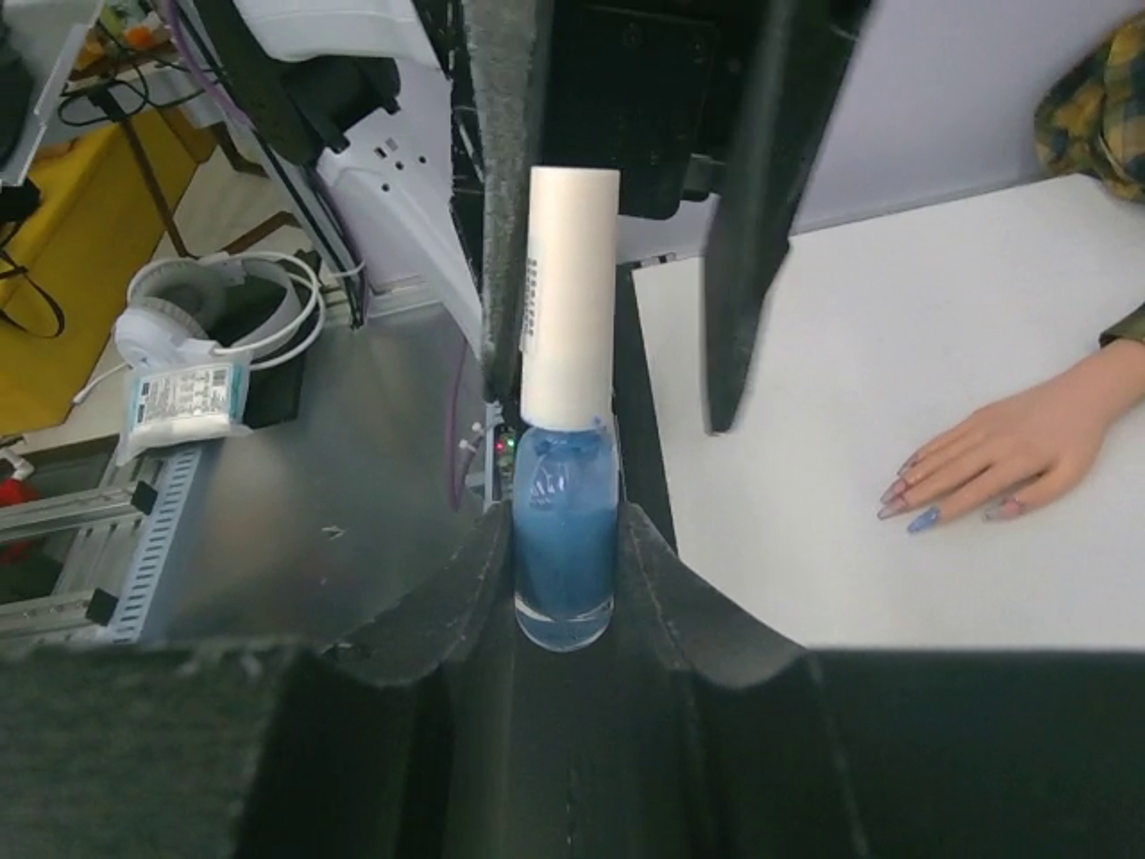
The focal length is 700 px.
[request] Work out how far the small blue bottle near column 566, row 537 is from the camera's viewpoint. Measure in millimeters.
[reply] approximately 130 millimeters
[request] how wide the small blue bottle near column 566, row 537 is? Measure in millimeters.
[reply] approximately 17 millimeters
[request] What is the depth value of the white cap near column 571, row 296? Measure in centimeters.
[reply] approximately 11.6 centimeters
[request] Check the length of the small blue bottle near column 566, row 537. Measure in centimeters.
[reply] approximately 8.8 centimeters
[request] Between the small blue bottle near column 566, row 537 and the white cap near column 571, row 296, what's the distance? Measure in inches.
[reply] approximately 1.7 inches
